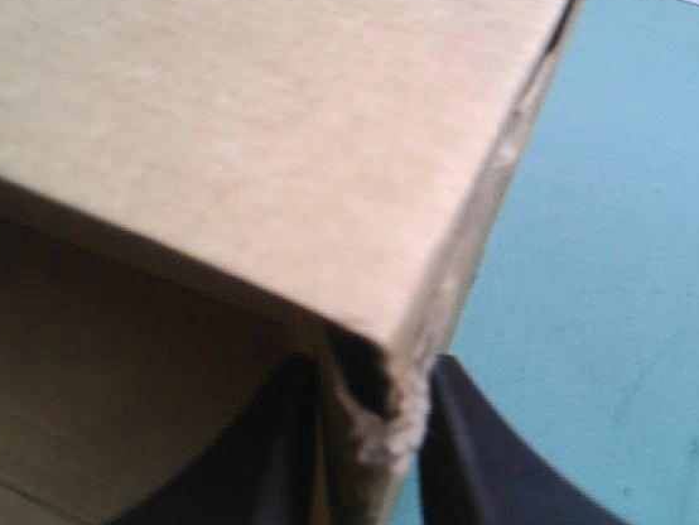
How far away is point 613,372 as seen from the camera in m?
0.27

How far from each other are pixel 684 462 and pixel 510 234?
0.407 ft

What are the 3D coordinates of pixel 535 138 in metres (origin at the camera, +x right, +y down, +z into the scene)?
(0.107, -0.072, 0.355)

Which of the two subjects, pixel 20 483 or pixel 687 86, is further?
pixel 687 86

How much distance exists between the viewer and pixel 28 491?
0.22 metres

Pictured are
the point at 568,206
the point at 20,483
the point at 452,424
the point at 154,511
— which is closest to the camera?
the point at 154,511

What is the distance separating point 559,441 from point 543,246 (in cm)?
9.8

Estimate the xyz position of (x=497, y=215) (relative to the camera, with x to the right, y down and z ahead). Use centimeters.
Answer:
(7.7, -2.5, 32.1)

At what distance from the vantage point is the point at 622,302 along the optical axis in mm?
295

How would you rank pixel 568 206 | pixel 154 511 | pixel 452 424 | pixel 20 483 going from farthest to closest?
pixel 568 206
pixel 20 483
pixel 452 424
pixel 154 511

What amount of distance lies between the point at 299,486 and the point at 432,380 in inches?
1.07

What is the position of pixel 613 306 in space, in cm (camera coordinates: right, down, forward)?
(12.4, 2.0, 29.4)

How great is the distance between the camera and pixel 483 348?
276mm

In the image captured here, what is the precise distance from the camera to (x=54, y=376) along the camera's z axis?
0.23 metres

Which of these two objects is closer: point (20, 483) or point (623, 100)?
point (20, 483)

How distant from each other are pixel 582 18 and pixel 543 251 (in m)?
0.21

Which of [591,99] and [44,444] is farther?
[591,99]

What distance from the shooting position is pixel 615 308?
11.52 inches

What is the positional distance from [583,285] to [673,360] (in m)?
0.05

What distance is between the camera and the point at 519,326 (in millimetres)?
284

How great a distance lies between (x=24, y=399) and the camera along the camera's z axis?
0.23 metres

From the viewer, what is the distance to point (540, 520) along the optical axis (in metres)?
0.07

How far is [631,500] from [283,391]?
198 millimetres
